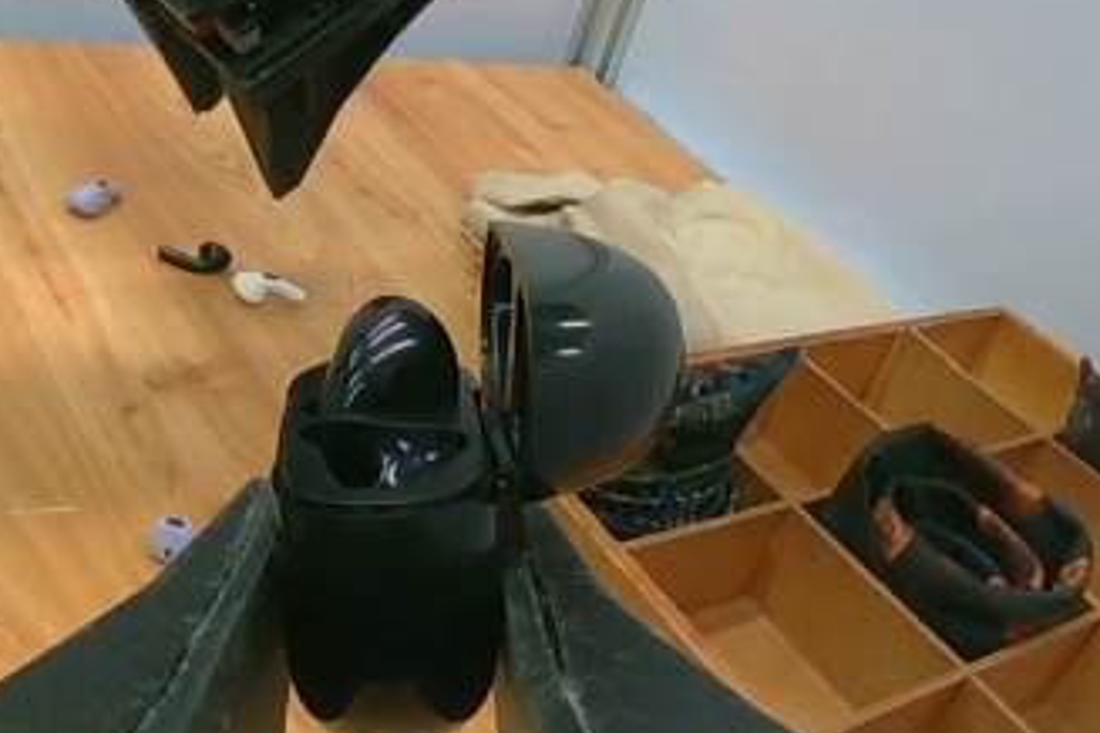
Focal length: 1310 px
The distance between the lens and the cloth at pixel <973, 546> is 48 centimetres.
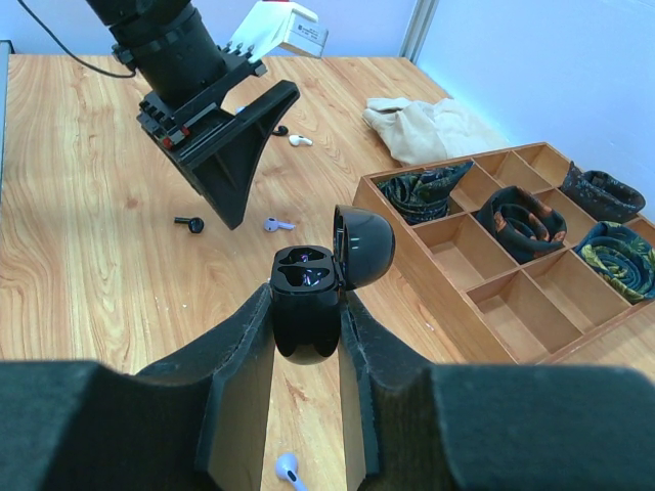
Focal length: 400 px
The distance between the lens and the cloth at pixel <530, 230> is 45 centimetres.
